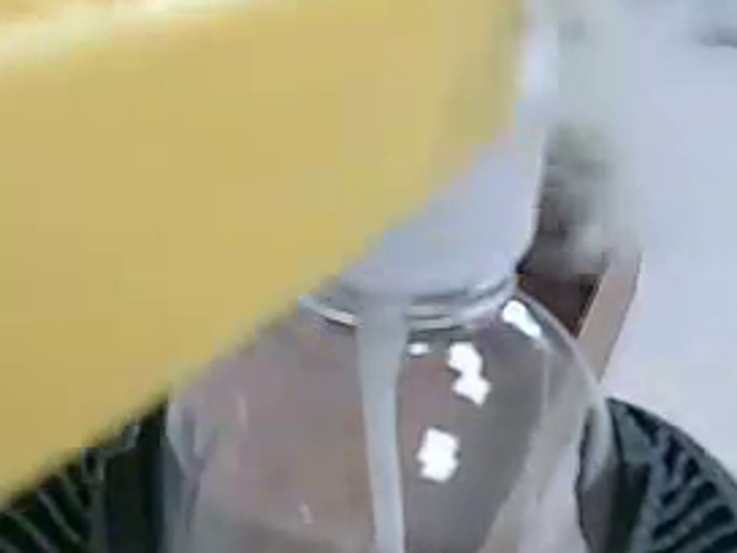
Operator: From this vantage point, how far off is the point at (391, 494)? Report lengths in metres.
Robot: about 0.110 m
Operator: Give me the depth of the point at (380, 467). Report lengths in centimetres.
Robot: about 11.0 cm
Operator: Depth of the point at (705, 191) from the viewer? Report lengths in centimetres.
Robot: about 37.4 cm
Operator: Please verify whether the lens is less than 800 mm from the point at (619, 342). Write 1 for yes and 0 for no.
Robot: 1
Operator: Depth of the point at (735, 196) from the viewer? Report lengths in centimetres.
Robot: about 37.1 cm
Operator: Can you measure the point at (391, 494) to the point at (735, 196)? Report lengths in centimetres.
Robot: about 28.6 cm
